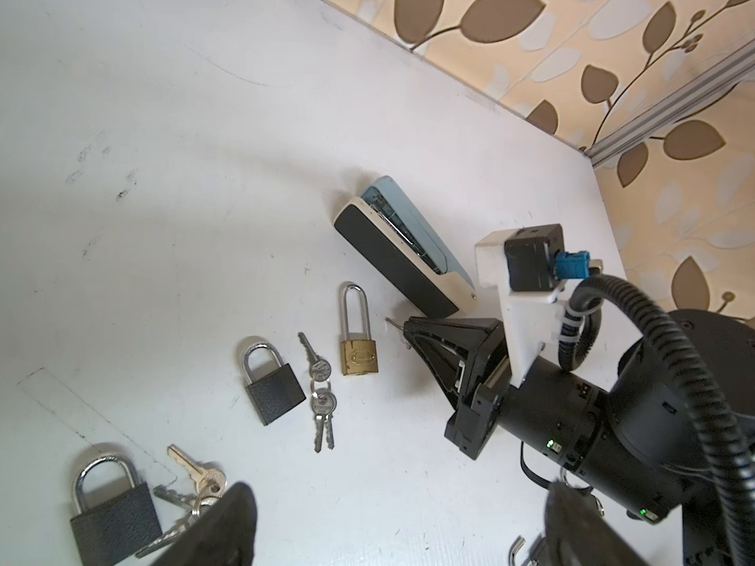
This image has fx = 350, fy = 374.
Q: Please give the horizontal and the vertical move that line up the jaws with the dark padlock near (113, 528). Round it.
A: 0.15 metres to the left and 0.09 metres down, then it's aligned.
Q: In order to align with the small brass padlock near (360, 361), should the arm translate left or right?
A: For the small brass padlock near (360, 361), it's left.
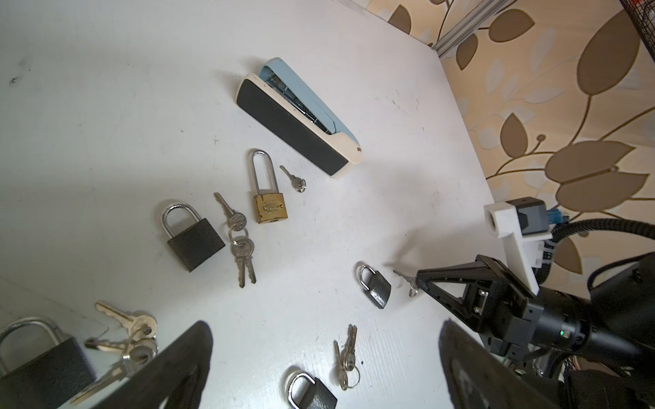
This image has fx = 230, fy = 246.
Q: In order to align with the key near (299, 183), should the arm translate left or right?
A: For the key near (299, 183), it's left.
